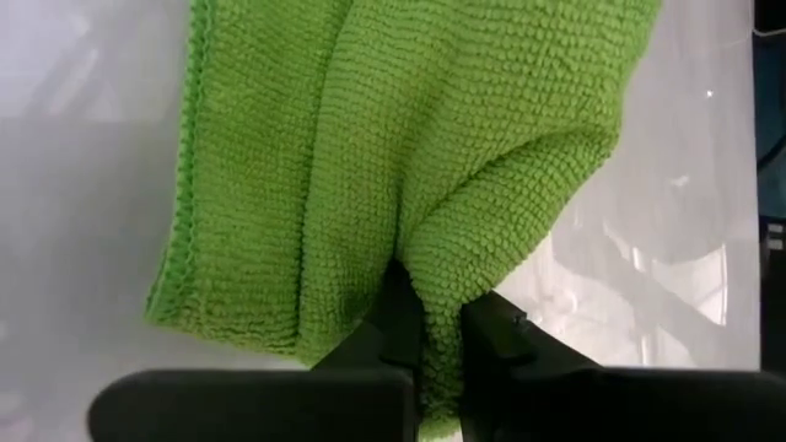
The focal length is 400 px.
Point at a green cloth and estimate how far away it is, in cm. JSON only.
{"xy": [405, 160], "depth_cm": 9.1}
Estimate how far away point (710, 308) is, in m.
0.218
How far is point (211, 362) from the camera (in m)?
0.090
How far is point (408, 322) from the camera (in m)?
0.074
